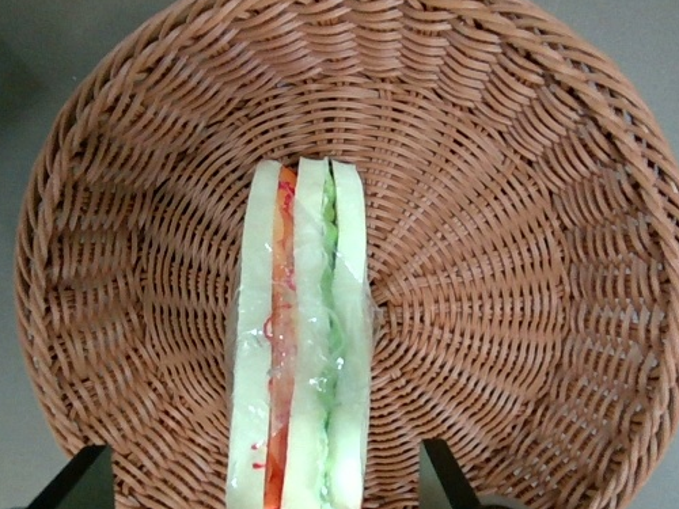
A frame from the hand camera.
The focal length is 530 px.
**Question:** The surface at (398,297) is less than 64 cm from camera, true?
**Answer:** yes

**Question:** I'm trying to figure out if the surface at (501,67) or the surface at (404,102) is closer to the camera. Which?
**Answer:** surface at (501,67)

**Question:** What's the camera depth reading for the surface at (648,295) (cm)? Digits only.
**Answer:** 21

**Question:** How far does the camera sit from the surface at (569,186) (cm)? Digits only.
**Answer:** 23

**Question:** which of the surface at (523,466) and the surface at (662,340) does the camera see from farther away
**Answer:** surface at (523,466)

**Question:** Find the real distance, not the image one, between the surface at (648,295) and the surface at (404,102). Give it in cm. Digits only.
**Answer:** 13

